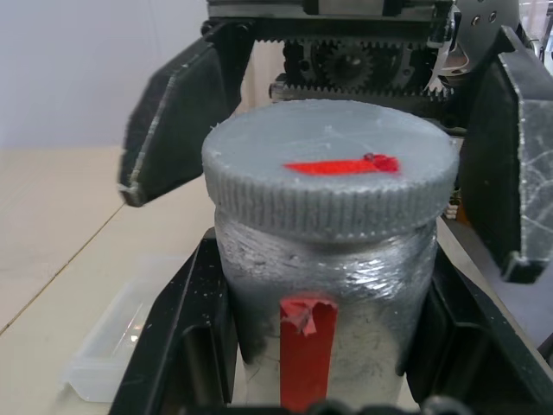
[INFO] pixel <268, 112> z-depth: 7 centimeters
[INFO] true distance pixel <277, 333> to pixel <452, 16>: 9 centimeters
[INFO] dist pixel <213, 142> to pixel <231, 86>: 5 centimeters
